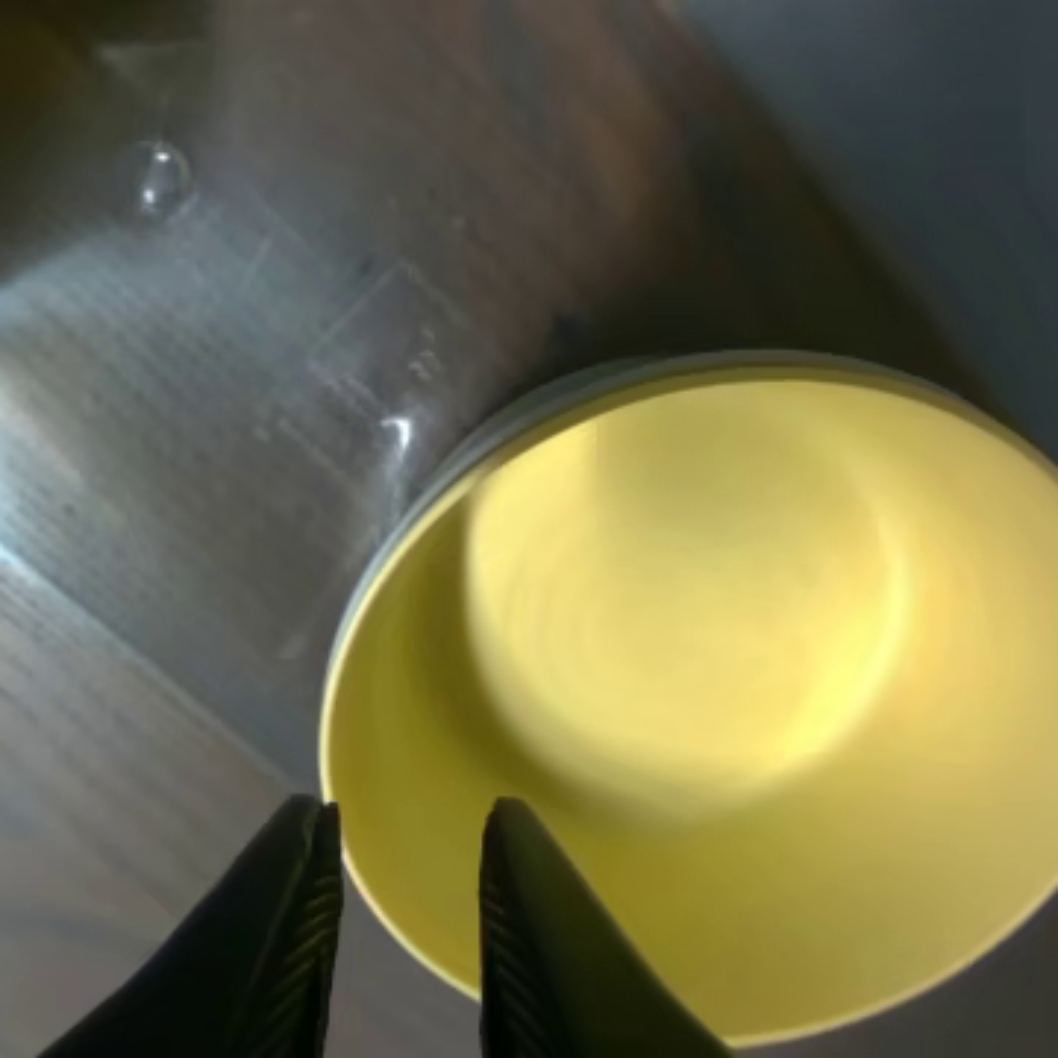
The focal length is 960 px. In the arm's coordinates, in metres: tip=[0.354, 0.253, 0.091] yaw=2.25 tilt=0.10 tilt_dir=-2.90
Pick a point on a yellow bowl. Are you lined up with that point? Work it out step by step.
Yellow bowl: at (745, 618)
Spot straight below the gripper: (380, 529)
Error right in the picture ≈ 0.073 m
Error up in the picture ≈ -0.016 m
Picture right, in the arm's axes = (cos(yaw), sin(yaw)) = (cos(2.25), sin(2.25)) = (-0.628, 0.778)
Picture up, in the arm's axes = (-sin(yaw), cos(yaw)) = (-0.778, -0.628)
Move = error right × picture right + error up × picture up = 0.073 × (-0.628, 0.778) + (-0.016) × (-0.778, -0.628) = (-0.033, 0.067) m
Goal = tip + move = (0.354, 0.253) + (-0.033, 0.067) = (0.321, 0.320) m
Distance to move = √((-0.033)² + 0.067²) = 0.075 m
Lined up (within 0.02 m)? 0.075 ≥ 0.02, so no
